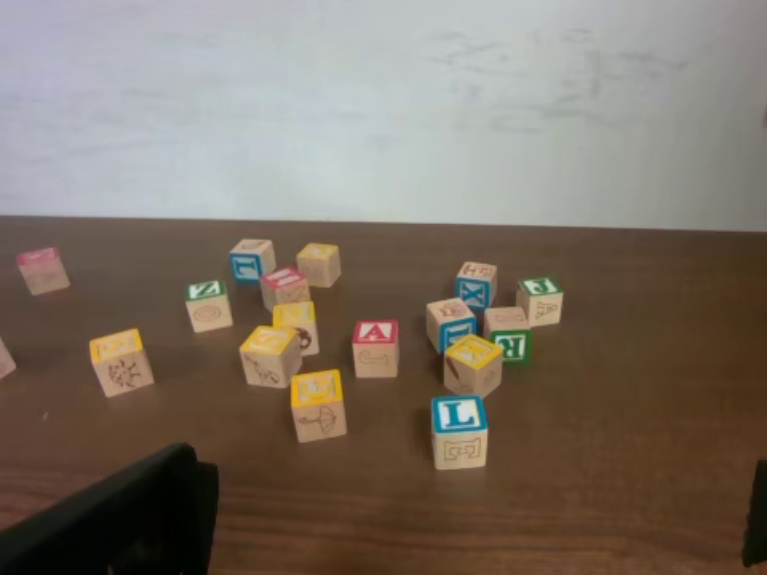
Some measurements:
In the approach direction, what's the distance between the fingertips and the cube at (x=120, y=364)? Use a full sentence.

The approach-axis offset between the TCP and the cube at (x=120, y=364) is 8.9 inches.

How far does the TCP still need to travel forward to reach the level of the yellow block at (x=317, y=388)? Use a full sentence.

The approach-axis offset between the TCP and the yellow block at (x=317, y=388) is 7.6 inches.

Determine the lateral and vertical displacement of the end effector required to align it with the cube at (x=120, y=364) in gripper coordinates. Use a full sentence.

The sideways and vertical offset from the gripper's axis to the cube at (x=120, y=364) is 9.2 inches left and 5.0 inches down.

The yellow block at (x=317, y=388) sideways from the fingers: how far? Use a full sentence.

The lateral move that lines the hand up with the yellow block at (x=317, y=388) is 3.4 inches left.

